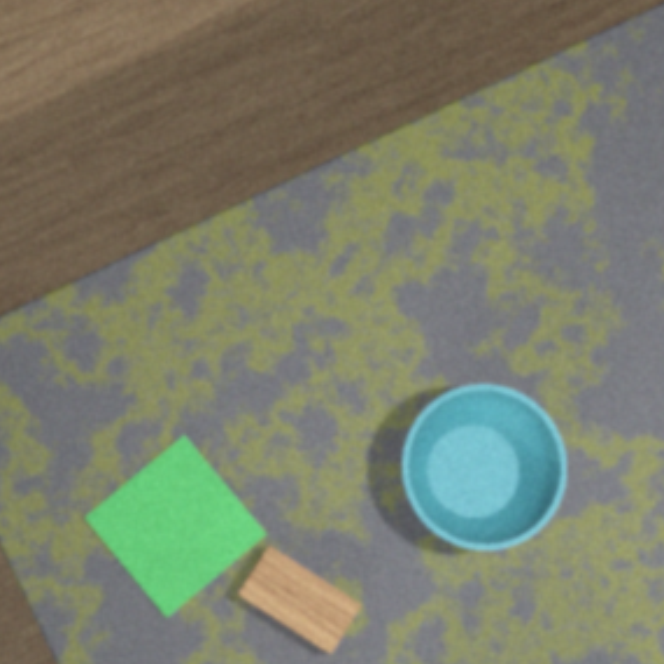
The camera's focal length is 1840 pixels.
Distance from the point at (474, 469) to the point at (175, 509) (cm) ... 19.4
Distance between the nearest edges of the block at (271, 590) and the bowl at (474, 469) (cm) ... 6.6
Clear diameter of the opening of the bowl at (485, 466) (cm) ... 9.7
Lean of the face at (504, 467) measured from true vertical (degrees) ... 89
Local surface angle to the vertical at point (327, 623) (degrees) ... 90
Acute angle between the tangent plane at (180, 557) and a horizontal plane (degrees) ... 0
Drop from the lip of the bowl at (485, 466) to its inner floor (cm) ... 4.1
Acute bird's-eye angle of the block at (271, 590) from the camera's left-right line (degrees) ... 32
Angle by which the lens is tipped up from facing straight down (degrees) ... 10
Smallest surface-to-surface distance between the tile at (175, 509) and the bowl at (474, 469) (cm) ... 9.5
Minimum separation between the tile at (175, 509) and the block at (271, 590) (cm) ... 0.7
